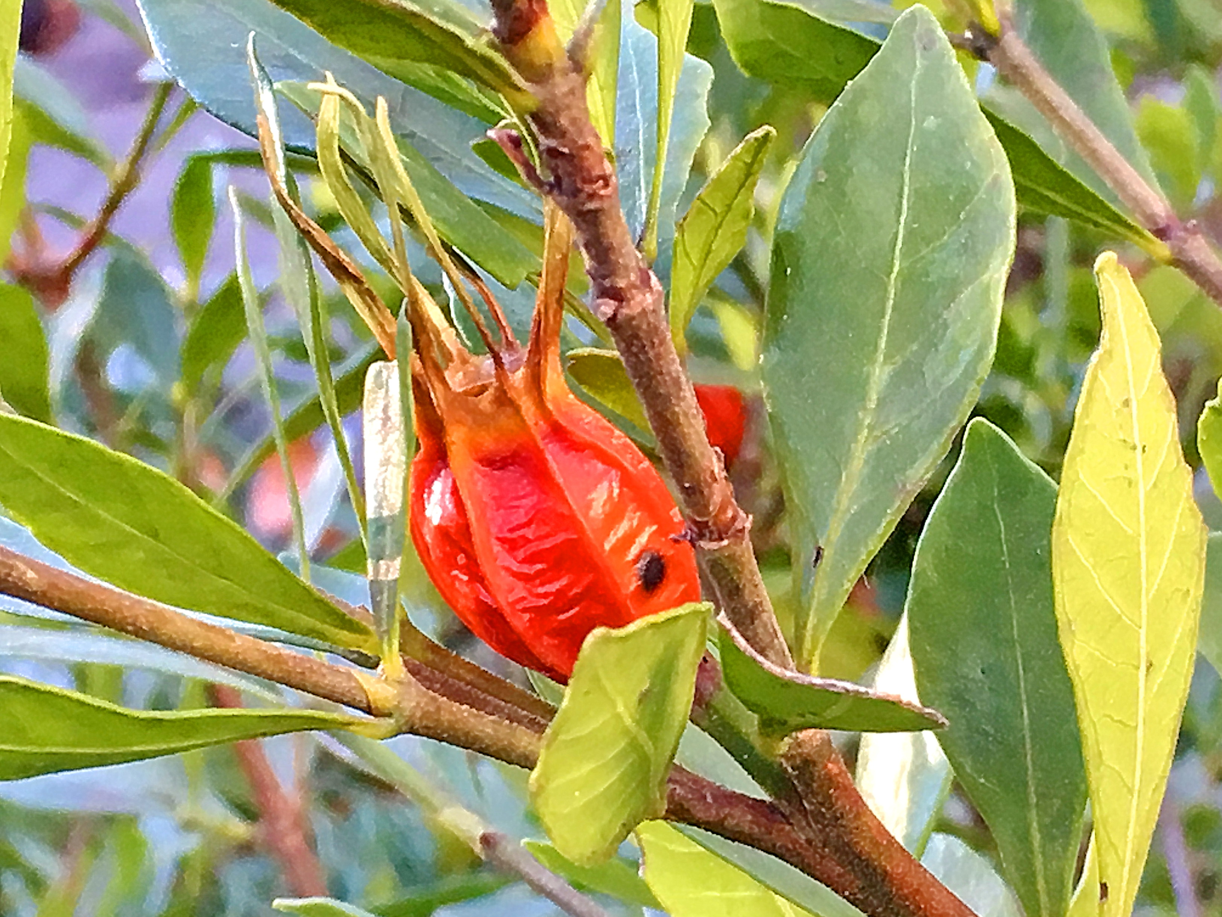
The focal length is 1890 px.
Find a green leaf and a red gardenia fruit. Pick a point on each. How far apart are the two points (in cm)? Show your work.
Green leaf: pixel (269, 379), depth: about 12.3 cm
Red gardenia fruit: pixel (534, 494), depth: about 10.6 cm
Difference across the image: about 1.9 cm
Depth difference = 12.3 - 10.6 = 1.7 cm
Total distance = sqrt(difference across the image^2 + depth difference^2) = sqrt(1.9^2 + 1.7^2) = 2.5 cm
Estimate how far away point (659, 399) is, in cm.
10.0
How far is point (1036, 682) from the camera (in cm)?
12.1
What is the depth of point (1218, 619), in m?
0.14
